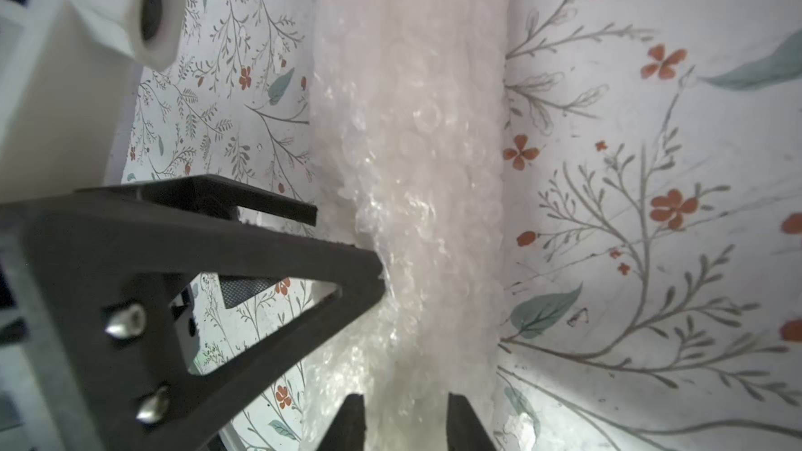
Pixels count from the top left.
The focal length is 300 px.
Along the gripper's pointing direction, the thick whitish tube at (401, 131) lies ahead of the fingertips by 0.051 meters.
